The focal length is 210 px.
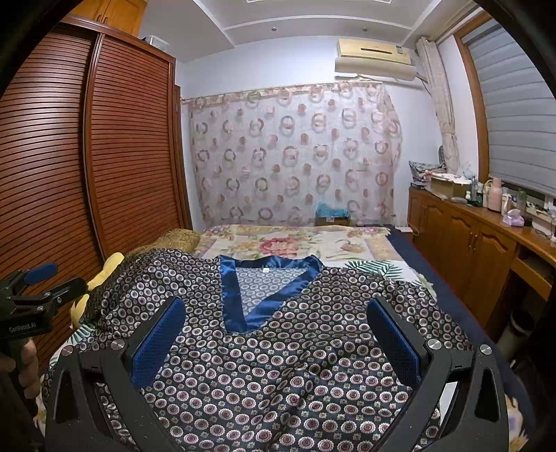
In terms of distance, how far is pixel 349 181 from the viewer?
6.578 feet

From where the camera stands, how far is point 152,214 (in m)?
1.08

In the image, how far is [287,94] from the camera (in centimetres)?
179.4

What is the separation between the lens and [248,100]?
6.104 ft

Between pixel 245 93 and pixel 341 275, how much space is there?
2.14m

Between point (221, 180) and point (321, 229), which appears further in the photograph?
point (221, 180)

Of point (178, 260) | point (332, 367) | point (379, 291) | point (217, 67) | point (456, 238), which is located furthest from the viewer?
point (217, 67)

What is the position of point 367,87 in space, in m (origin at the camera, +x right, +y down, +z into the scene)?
(0.902, -1.489, 1.622)

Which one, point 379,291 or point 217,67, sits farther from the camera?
point 217,67

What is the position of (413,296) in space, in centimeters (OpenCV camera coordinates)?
(24.0, 10.3, 31.6)

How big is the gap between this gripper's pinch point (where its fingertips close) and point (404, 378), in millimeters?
86

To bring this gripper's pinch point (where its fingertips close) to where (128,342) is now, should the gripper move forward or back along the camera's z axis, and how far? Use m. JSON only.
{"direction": "back", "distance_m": 0.065}

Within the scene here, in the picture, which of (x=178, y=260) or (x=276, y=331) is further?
(x=178, y=260)

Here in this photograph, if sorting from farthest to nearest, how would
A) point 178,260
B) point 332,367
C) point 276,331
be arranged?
point 178,260, point 276,331, point 332,367

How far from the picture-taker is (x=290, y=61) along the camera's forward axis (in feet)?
5.40

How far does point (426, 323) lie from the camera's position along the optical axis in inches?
9.88

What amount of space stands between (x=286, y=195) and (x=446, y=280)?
1.68m

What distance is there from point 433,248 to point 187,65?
322.6 cm

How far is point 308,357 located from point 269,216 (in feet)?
6.68

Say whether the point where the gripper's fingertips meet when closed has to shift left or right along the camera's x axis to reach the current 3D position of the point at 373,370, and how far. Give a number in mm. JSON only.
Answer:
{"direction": "right", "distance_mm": 116}

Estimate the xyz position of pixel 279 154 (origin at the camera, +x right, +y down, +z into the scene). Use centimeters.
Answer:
(2.4, -82.1, 202.0)

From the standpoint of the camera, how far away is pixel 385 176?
189.7 centimetres

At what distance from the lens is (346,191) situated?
6.686 ft

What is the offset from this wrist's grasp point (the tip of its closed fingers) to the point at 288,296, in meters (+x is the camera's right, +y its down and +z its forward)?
(0.019, 0.068, 0.247)

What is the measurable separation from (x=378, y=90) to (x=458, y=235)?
155.9 centimetres

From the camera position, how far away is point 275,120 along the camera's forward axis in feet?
6.25

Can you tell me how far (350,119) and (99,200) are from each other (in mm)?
2097
